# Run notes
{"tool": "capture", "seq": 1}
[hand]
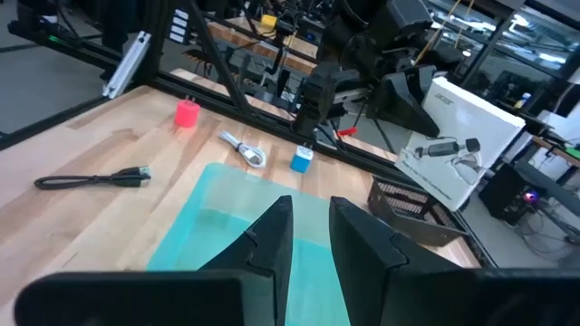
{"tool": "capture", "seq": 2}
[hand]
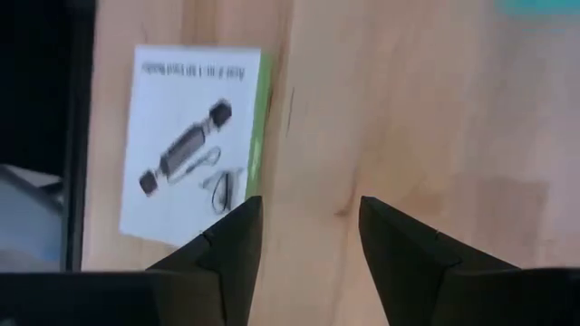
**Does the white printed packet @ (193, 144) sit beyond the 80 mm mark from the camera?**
yes

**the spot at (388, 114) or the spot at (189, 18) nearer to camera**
the spot at (388, 114)

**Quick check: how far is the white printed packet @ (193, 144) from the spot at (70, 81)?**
121 mm

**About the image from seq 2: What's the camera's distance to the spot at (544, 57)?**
134 mm

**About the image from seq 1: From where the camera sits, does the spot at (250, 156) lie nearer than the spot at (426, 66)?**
no

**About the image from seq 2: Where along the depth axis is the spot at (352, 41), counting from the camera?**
158 mm

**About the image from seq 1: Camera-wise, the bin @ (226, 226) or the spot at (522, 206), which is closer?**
the bin @ (226, 226)

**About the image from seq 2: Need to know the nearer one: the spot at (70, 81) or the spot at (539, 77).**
the spot at (539, 77)

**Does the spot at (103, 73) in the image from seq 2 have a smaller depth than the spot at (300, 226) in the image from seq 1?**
yes

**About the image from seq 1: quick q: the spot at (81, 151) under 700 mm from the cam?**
yes

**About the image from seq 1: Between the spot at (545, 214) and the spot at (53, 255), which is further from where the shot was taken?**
the spot at (545, 214)

